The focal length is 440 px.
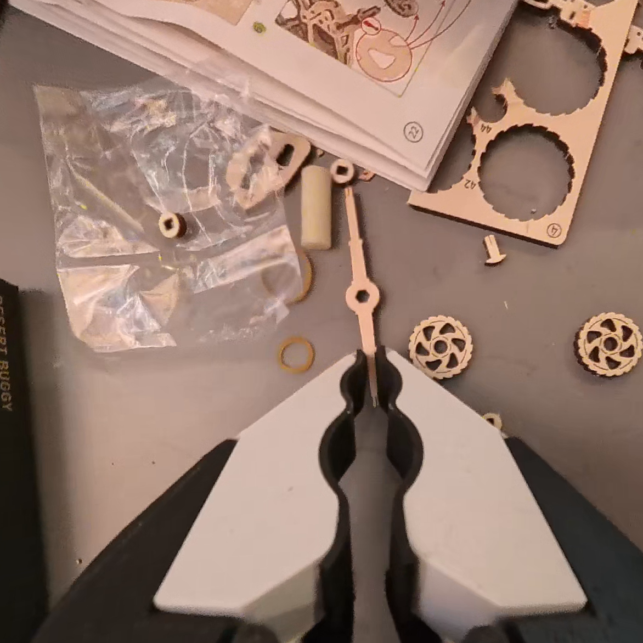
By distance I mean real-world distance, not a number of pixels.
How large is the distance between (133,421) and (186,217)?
0.07 meters

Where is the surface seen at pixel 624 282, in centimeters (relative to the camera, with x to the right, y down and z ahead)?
(10.5, -1.3, 14.6)

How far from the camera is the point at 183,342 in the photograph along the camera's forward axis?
162 mm

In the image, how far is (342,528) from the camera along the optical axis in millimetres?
70

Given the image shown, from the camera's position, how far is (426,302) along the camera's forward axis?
0.15 metres

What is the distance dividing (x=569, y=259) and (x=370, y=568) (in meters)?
0.13

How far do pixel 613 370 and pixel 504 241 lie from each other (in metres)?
0.06

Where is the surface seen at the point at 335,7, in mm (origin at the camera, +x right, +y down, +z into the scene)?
(6, -96, 160)

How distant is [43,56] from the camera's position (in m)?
0.19

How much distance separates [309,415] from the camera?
10.1cm

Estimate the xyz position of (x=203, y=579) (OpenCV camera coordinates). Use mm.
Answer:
(-18, 39, 63)

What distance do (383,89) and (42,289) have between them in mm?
135

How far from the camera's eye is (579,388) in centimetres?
14.1

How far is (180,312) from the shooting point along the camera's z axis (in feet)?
0.54

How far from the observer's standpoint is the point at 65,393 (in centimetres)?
16.6

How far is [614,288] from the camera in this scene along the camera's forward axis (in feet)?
0.48
